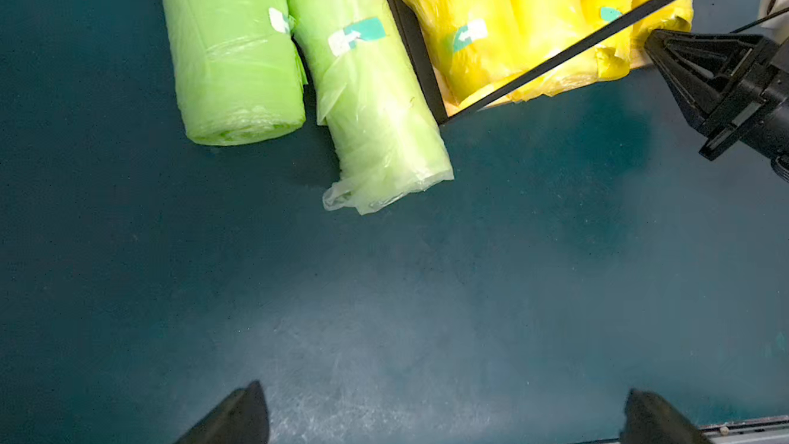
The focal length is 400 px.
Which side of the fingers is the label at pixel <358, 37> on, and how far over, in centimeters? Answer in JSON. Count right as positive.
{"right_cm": -4.3}

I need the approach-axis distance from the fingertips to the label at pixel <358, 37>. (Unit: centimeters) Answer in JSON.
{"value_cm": 14.1}

